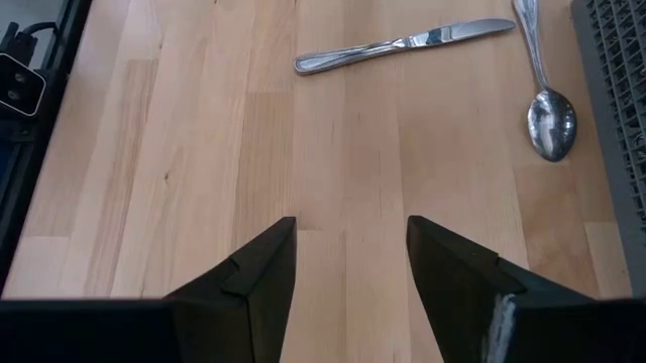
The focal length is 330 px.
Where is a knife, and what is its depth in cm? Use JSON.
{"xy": [315, 62], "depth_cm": 31.4}
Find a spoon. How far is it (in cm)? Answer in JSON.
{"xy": [550, 116], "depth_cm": 27.7}
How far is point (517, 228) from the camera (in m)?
0.259
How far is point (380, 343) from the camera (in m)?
0.240
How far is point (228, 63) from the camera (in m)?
0.324
